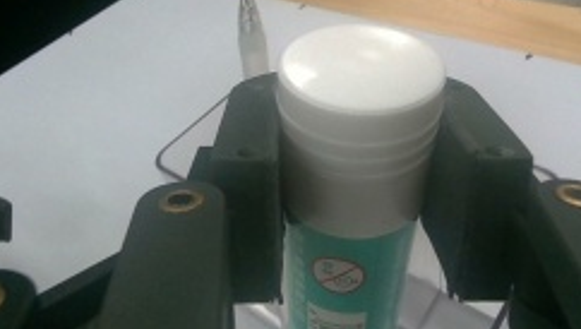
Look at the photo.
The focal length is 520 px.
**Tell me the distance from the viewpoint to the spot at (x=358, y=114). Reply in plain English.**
79 mm.

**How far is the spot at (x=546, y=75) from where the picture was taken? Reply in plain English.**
Looks like 329 mm.

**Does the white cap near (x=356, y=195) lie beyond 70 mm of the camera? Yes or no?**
Yes

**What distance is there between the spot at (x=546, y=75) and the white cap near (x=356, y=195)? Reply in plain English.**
Close to 294 mm.

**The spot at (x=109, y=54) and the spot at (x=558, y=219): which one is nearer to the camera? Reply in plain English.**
That's the spot at (x=558, y=219).

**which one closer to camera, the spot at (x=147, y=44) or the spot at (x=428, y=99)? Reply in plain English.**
The closer one is the spot at (x=428, y=99).

